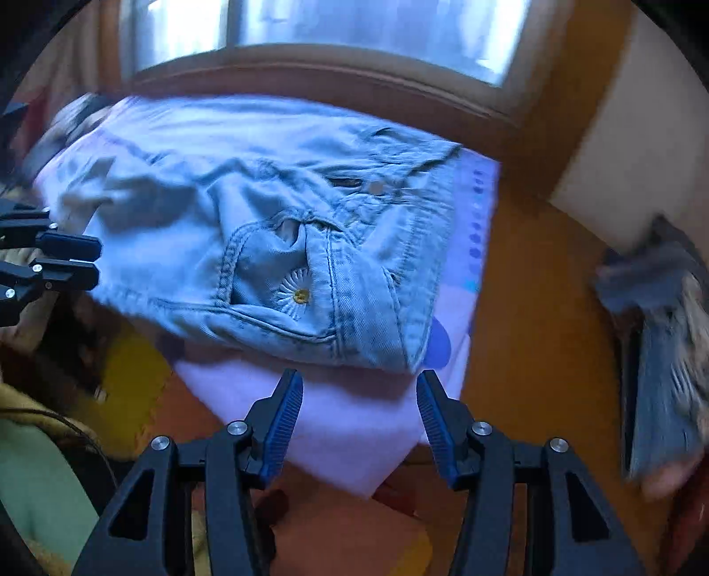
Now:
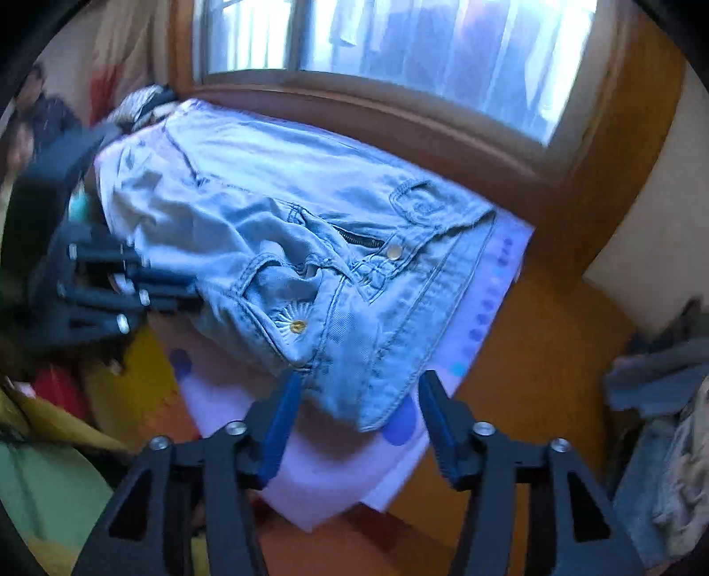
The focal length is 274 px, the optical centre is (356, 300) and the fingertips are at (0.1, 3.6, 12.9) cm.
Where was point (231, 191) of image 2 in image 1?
[191, 159]
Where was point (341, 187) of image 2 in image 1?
[304, 140]
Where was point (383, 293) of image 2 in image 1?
[375, 227]
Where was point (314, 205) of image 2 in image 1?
[282, 157]
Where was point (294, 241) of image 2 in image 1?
[265, 198]
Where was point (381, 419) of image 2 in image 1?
[423, 350]
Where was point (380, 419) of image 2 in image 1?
[421, 350]
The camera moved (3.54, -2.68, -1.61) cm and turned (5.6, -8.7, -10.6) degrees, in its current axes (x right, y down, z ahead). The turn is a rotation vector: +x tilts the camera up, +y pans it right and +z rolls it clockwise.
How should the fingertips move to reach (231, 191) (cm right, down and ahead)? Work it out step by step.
In image 1: (191, 159)
Lens distortion: too large to triangulate
Estimated depth ≈ 26.3 cm
Right of the camera ≈ -13.8 cm
Down from the camera ≈ -12.0 cm
From the fingertips = (right, down, depth) − fingertips = (-13.8, -12.0, 26.3) − (0.1, 3.6, 12.9) = (-13.9, -15.6, 13.4) cm
Is that point where the fingertips would close? no
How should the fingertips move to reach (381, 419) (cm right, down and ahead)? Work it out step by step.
In image 1: (423, 350)
Lens distortion: small
Without the rotation = (423, 350) rotated by (-5.6, 8.7, 10.6) degrees = (457, 398)
Shift in x = 457 − 381 = 76 px
Pixels from centre = 457 − 356 = 101 px
Depth = (focal length × move right − pixels from centre × move ahead) / shift = (274 × 3.54 − 101 × (-1.61)) / 76 = (969.96 − (-162.61)) / 76 = 1132.57 / 76 = 14.9 cm
Right of the camera ≈ 1.5 cm
Down from the camera ≈ 7.0 cm
From the fingertips = (right, down, depth) − fingertips = (1.5, 7.0, 14.9) − (0.1, 3.6, 12.9) = (1.4, 3.4, 2.0) cm
Is that point where the fingertips would close? no
